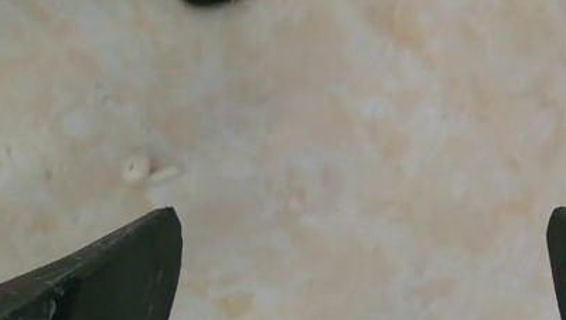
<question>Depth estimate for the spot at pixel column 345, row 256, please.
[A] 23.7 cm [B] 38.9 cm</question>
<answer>[B]</answer>
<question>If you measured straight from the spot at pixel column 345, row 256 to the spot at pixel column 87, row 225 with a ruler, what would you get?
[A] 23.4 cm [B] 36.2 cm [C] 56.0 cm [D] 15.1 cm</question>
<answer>[D]</answer>
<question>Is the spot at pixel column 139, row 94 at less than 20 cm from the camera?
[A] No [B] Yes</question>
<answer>[A]</answer>
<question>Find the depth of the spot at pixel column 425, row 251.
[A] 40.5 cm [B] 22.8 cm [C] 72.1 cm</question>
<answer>[A]</answer>
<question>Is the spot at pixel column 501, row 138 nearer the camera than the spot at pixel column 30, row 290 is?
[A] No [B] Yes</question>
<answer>[A]</answer>
